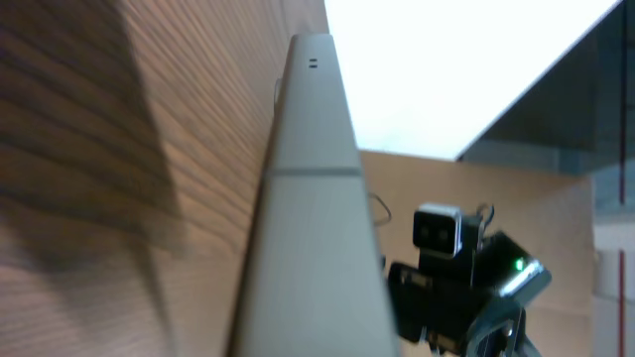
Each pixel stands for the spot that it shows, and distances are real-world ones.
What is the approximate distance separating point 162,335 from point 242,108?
16.5 cm

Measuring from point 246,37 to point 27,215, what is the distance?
0.184 m

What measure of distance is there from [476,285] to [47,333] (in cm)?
32.1

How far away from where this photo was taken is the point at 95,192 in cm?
13.0

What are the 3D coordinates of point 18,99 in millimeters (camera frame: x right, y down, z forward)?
(-92, -24, 97)

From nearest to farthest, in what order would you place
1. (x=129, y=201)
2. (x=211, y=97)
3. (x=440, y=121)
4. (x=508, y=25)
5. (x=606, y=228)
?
(x=129, y=201) → (x=211, y=97) → (x=508, y=25) → (x=440, y=121) → (x=606, y=228)

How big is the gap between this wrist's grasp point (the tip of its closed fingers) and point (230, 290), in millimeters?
213

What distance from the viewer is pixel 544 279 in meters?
0.334

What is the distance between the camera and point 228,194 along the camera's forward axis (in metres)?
0.252

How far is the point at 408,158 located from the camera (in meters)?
1.128

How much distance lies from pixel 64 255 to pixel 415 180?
1.072 m

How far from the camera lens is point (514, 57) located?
1.675ft

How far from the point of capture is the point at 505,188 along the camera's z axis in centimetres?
103.3

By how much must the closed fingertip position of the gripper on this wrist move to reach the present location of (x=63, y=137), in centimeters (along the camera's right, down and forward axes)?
(-9.0, -4.9, 1.8)

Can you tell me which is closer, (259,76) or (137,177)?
(137,177)

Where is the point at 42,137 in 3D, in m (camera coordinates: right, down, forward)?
(-0.092, -0.014, 0.106)

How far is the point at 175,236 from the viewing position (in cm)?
18.9

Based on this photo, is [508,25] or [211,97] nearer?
[211,97]

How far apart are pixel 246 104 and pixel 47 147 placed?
16.2 cm

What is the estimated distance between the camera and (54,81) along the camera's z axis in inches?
4.19

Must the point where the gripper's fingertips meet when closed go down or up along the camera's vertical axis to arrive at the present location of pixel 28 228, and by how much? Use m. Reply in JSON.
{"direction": "up", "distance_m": 0.017}

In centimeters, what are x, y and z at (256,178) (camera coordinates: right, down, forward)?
(-6.0, -0.1, 30.5)

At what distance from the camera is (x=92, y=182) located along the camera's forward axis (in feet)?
0.418

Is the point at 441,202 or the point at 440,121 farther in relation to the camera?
the point at 441,202

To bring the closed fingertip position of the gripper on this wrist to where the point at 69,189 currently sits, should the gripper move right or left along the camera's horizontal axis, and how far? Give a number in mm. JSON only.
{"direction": "left", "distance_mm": 92}

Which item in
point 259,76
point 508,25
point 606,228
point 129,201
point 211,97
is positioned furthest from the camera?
point 606,228

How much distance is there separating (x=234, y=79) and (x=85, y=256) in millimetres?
149
